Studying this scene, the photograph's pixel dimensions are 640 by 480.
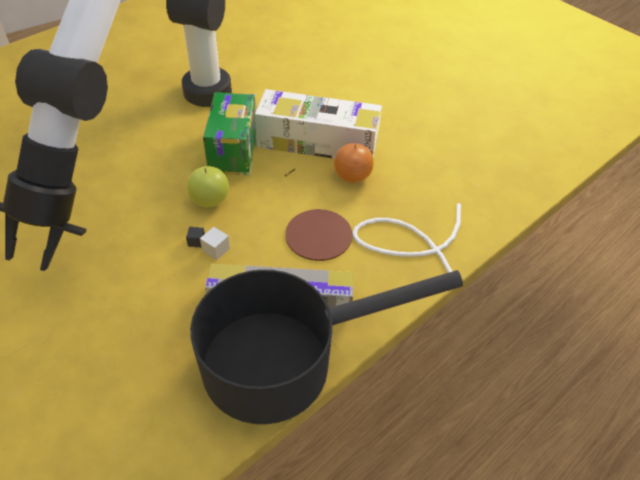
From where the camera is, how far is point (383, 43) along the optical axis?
53.17 inches

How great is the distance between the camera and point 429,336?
6.275 feet

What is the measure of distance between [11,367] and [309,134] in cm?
57.1

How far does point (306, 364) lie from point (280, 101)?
0.477 metres

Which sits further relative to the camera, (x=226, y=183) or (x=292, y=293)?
(x=226, y=183)

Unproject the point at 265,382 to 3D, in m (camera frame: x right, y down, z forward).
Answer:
(-0.070, 0.182, 0.814)

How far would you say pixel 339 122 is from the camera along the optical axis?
3.463 ft

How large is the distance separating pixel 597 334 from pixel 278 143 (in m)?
1.311

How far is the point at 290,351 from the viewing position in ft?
2.773

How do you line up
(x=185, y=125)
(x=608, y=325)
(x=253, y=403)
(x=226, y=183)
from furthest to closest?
(x=608, y=325) > (x=185, y=125) > (x=226, y=183) > (x=253, y=403)

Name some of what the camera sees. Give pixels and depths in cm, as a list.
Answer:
- box [231, 133]: 102.2 cm

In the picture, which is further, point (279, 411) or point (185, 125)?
point (185, 125)

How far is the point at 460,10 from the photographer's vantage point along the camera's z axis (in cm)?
144.8

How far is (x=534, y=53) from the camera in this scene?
133.8 cm

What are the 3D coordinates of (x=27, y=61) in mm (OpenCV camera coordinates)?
(-337, -206, 736)

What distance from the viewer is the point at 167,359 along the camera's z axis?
2.749ft

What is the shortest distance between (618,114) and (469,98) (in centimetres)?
27.9

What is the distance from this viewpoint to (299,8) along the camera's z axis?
1.438m
